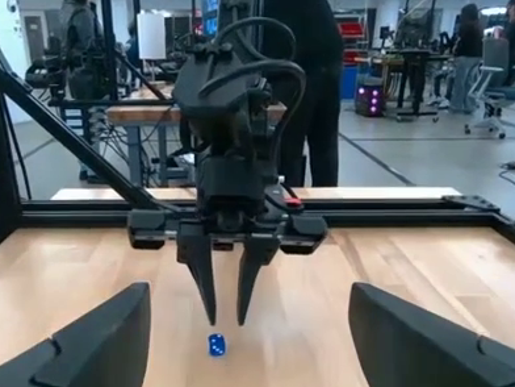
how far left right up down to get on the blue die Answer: left by 0.4 inches, then down by 6.6 inches
